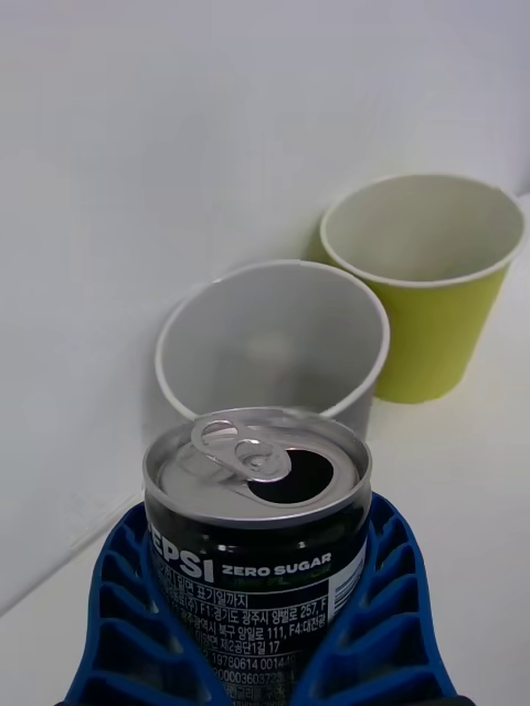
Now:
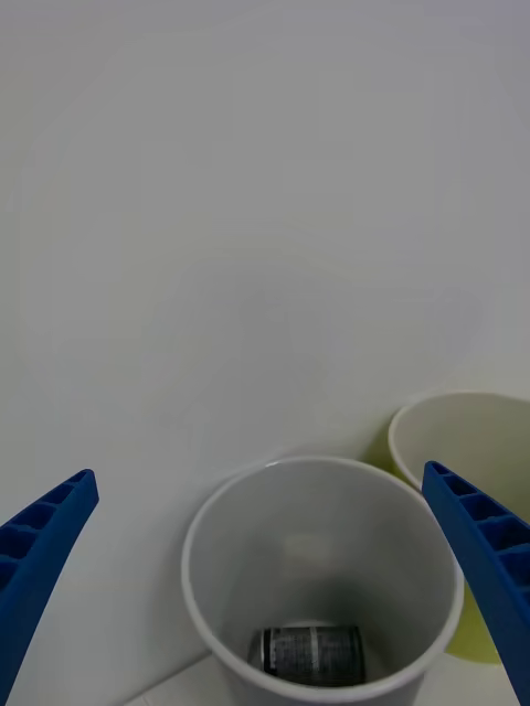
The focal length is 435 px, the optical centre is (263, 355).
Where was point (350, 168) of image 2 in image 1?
out of view
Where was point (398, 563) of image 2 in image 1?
[341, 338]
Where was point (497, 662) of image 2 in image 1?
[430, 398]
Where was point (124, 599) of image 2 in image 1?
[120, 418]
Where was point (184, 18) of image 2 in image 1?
out of view
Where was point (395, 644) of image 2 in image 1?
hidden
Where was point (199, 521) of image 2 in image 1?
[163, 338]
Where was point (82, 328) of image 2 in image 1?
out of view
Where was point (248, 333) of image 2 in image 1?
[163, 150]
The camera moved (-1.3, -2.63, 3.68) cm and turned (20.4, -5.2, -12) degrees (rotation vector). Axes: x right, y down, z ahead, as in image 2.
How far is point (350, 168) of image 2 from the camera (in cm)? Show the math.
Match in image 1: out of view, so can't triangulate
Depth ≈ 36.3 cm
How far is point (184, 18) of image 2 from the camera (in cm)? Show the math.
Match in image 1: out of view, so can't triangulate
Depth ≈ 26.9 cm
